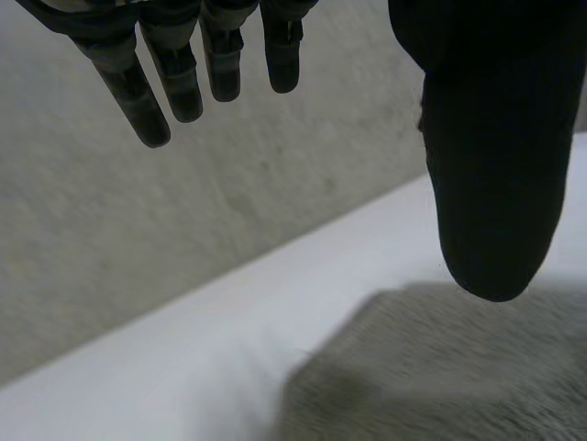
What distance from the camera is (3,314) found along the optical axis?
51.6 cm

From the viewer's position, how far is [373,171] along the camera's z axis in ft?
2.469

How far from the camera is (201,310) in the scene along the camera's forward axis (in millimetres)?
531

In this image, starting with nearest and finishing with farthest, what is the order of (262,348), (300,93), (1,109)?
(262,348)
(1,109)
(300,93)

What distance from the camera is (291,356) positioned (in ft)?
1.129

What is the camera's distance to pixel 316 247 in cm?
60.5

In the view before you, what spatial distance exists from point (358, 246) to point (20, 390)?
51.2cm

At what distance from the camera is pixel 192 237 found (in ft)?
2.019

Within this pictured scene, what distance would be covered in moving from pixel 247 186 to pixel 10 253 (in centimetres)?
36.7

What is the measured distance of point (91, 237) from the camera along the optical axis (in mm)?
553

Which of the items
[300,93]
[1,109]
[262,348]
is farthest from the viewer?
[300,93]

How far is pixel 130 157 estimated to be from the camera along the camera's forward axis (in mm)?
565

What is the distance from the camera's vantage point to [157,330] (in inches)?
20.32

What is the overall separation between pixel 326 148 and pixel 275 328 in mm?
407

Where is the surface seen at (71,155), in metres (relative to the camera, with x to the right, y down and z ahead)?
(-0.331, -0.101, 0.532)

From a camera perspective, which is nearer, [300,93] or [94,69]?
[94,69]

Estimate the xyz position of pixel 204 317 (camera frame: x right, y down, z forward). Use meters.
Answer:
(-0.125, 0.131, 0.503)

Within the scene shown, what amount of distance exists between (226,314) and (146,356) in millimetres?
110

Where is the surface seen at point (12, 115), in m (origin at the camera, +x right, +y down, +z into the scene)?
(-0.394, -0.151, 0.499)

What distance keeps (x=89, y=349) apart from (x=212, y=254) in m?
0.234

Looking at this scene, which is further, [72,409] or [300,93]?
[300,93]

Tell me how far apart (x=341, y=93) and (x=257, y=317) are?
47.5cm
